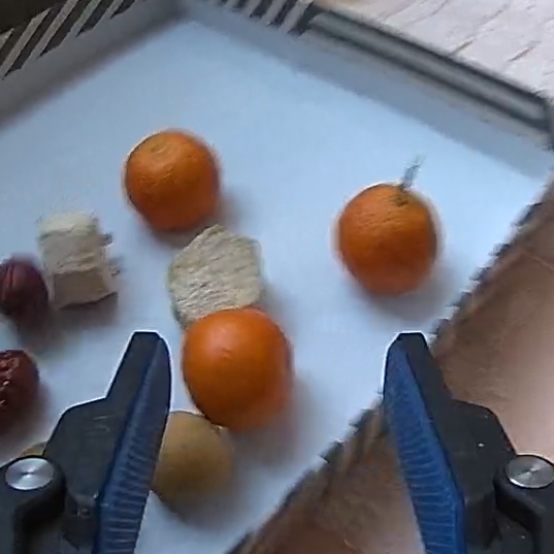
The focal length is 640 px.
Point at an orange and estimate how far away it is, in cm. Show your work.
Location: (236, 354)
Opposite edges: (236, 308), (236, 429)
Apparent size = 429 - 308 = 121 px
Physical size ≈ 3.1 cm
Depth = focal length * physical size / apparent size = 640 * 3.1 / 121 = 16.4 cm
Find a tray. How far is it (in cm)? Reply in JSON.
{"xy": [311, 103], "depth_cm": 26.6}
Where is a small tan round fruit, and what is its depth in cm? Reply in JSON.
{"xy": [196, 457], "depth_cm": 14.4}
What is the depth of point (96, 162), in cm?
25.0
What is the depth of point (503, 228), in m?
0.209
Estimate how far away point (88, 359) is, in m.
0.185
